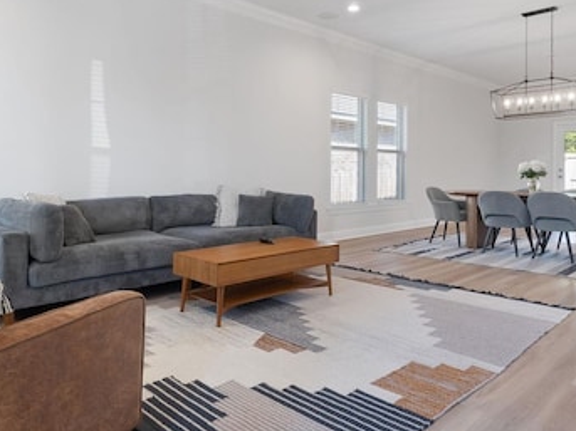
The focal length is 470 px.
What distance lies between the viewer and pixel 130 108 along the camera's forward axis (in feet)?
15.4

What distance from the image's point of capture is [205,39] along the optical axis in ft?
17.1

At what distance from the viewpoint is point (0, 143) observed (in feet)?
13.1

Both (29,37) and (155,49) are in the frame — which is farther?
(155,49)

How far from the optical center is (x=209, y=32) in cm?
523

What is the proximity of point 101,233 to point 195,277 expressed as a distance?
57.7 inches

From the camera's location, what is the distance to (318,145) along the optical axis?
6.55 m

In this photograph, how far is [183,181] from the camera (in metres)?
5.19

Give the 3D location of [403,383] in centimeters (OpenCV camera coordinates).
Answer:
(59, 84, 244)

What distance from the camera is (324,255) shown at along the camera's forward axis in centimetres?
374

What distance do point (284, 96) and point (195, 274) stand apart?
11.3ft

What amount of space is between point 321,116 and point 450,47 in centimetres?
256

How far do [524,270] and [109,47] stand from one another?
476cm

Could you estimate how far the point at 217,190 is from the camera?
5.40m

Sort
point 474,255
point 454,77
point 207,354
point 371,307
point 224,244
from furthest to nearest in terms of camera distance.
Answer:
point 454,77
point 474,255
point 224,244
point 371,307
point 207,354

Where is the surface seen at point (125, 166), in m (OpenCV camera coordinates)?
(-1.61, -0.50, 4.73)

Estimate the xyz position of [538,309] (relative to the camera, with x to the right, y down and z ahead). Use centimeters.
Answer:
(191, 70, 356)

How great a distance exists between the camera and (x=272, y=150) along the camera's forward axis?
19.7ft

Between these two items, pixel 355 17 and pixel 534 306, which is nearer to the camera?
pixel 534 306

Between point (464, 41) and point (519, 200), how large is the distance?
2.83 meters

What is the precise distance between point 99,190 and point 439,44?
17.7 feet

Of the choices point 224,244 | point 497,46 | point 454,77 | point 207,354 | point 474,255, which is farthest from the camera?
point 454,77

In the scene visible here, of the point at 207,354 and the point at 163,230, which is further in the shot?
the point at 163,230
